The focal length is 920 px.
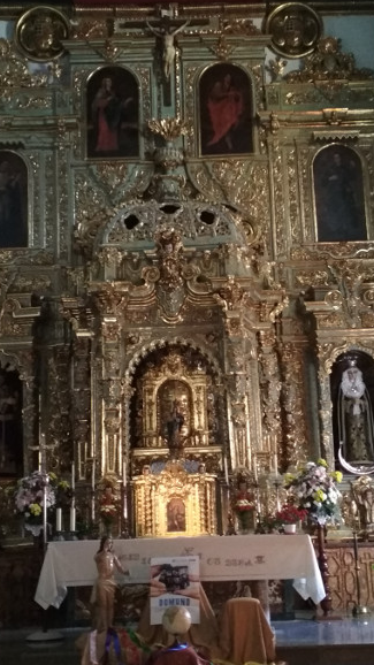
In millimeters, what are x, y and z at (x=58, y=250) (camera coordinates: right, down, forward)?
(-2151, -1373, 15419)

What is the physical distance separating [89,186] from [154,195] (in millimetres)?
1171

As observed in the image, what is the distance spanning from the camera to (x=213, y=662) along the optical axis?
937 cm

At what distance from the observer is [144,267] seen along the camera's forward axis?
14.6 m

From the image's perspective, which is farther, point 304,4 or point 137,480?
point 304,4

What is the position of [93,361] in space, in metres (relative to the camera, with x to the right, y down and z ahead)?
(-1.44, 0.45, 14.25)

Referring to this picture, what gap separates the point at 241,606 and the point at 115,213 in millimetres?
7505

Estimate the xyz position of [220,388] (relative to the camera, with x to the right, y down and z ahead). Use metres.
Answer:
(0.51, 0.86, 14.26)

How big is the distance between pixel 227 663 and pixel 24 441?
19.7 ft

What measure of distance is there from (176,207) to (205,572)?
651 centimetres

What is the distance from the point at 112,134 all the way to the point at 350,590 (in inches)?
332

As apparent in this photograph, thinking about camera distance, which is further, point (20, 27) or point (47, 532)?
point (20, 27)

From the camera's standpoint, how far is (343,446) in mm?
14457

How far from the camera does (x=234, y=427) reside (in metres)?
13.9

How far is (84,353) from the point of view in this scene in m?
14.4

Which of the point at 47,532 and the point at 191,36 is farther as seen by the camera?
the point at 191,36

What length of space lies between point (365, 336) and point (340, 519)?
9.59ft

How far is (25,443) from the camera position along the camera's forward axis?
47.0ft

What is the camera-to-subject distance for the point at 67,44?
16.0m

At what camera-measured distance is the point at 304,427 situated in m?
14.7

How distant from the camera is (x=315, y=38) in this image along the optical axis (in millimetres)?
16311
